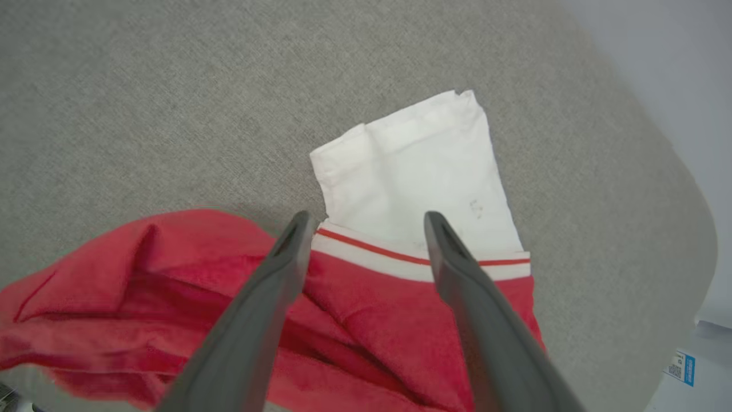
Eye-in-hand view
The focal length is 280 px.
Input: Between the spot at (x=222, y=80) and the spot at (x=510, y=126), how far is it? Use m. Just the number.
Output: 0.195
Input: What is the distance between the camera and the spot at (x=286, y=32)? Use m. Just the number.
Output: 0.170
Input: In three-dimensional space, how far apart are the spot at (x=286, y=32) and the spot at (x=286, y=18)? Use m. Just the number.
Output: 0.010
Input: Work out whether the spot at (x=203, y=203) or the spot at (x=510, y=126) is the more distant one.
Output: spot at (x=510, y=126)
